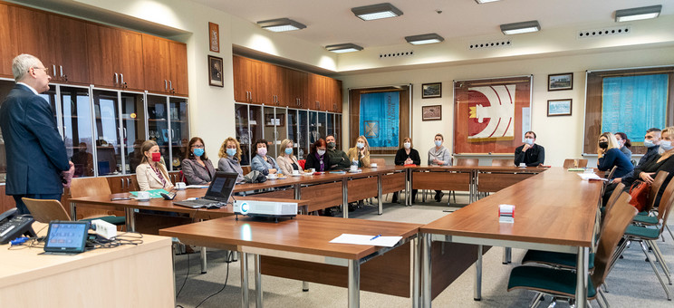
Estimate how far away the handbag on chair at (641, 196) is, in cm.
403.1
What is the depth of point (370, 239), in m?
1.756
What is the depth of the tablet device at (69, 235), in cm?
144.7
